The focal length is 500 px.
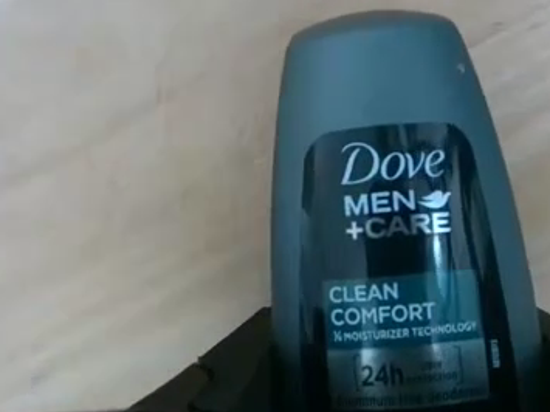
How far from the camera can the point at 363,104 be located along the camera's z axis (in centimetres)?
7.3

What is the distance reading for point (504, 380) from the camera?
6.8 cm

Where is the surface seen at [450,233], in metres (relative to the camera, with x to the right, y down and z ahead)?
(0.025, 0.004, 0.069)

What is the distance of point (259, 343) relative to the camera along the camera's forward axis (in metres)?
0.08

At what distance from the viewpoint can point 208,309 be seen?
9.7 centimetres

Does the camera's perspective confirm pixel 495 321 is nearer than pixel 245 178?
Yes

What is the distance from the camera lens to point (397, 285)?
6.9 centimetres

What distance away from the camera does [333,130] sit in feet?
0.24

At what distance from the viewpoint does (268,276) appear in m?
0.10

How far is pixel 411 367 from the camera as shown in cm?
6.7

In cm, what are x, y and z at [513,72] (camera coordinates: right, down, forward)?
(4.0, -2.3, 8.1)

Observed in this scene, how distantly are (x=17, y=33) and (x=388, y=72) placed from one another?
6.0cm

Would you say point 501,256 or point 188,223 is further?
point 188,223

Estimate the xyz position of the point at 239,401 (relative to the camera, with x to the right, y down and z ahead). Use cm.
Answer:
(-0.5, 2.6, 6.7)

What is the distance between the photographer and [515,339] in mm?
69

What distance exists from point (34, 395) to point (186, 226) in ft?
0.16

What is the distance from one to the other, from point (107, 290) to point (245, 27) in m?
0.05

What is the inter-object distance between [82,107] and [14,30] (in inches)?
0.60

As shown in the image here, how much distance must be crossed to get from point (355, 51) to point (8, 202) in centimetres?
6.6

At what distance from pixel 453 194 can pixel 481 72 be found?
2.6cm

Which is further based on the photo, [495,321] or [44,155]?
[44,155]
